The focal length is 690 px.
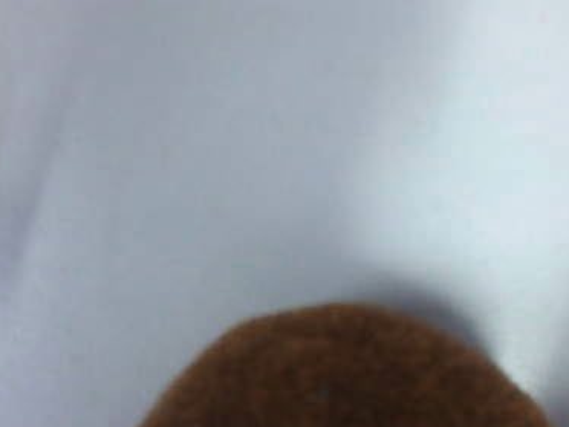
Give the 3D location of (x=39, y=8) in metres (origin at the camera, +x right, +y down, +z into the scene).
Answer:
(-0.043, -0.036, 0.131)

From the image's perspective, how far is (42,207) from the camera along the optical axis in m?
0.129

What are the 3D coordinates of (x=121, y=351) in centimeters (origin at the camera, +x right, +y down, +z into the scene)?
(-2.9, 2.4, 12.6)

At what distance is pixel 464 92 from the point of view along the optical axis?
11.9cm

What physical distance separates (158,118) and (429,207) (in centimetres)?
5.0

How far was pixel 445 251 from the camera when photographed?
118 millimetres

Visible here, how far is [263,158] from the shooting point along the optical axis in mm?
124

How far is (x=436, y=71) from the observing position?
11.9cm

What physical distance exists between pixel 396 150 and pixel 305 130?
0.016 metres

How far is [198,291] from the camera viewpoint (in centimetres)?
12.4

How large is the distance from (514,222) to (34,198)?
85 mm

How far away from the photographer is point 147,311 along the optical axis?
0.126 metres

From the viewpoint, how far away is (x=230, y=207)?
0.407 feet

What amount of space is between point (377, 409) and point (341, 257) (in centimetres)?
3.4

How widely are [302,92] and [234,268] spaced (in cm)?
3.3

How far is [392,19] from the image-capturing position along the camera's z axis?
0.397 ft

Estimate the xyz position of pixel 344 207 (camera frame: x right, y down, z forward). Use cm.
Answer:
(1.1, -0.1, 12.1)

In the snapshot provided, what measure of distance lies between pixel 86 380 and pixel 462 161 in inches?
3.01
